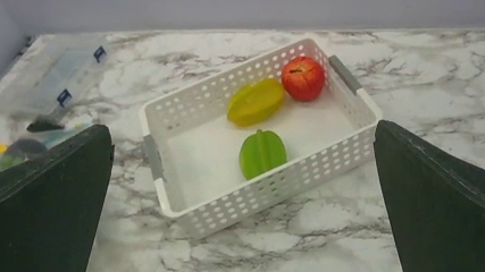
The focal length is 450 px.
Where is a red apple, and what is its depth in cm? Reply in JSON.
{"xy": [303, 75], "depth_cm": 66.7}
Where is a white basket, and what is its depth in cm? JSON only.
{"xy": [192, 143], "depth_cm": 69.9}
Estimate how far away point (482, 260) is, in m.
0.078
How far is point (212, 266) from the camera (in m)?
0.551
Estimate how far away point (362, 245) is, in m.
0.531
